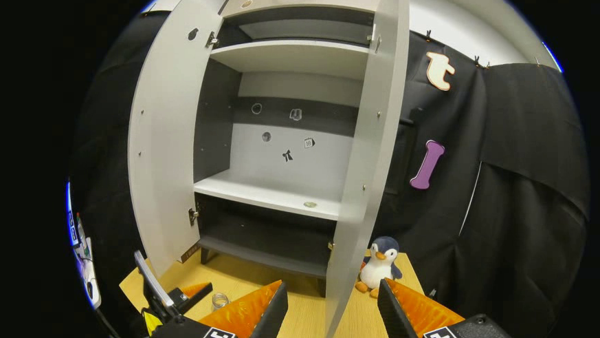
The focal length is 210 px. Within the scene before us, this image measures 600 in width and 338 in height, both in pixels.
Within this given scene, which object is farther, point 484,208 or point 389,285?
point 484,208

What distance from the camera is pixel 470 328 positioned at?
37mm

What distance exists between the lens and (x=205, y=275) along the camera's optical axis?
600 mm

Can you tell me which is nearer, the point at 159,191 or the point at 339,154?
the point at 159,191

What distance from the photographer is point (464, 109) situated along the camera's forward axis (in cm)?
81.8

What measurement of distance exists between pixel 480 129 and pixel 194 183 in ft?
4.620

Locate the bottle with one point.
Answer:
[220,301]

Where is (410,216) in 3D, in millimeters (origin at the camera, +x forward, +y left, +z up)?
(972, -588, -267)

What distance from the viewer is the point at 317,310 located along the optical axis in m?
0.486

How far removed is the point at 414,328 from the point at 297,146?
0.735m

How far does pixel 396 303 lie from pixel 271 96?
2.609 feet

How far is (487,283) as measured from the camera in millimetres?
540

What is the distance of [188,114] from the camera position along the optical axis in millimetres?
517

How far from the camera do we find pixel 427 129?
0.889 m

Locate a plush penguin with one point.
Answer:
(380, 265)

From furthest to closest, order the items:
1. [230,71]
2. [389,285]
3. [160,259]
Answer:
[230,71]
[160,259]
[389,285]

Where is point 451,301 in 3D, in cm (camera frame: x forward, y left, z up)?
(71.1, -89.1, -83.5)

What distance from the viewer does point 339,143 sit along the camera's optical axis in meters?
0.737

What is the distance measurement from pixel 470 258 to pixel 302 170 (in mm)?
1052
